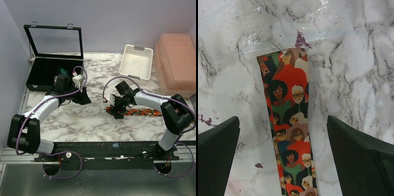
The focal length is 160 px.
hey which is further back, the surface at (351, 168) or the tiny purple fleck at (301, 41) the tiny purple fleck at (301, 41)
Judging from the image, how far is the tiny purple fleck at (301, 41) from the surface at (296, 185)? approximately 155 millimetres
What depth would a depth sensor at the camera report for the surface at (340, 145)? approximately 112 millimetres
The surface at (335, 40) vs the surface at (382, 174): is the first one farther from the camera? yes
